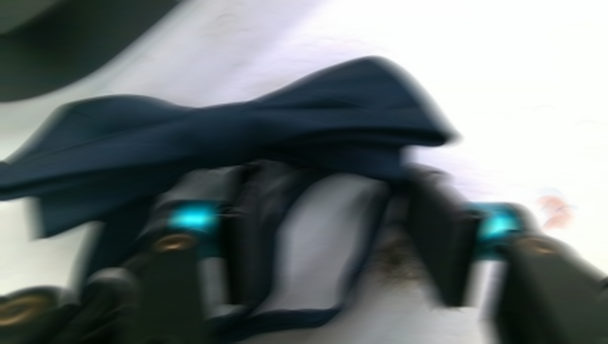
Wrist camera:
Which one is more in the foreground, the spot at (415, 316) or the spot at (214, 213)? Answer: the spot at (214, 213)
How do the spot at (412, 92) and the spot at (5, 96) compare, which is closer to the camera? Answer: the spot at (412, 92)
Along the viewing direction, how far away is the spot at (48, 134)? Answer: around 8 centimetres
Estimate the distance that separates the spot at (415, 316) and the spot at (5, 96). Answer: around 16 centimetres
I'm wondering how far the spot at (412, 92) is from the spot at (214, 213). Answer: around 7 centimetres
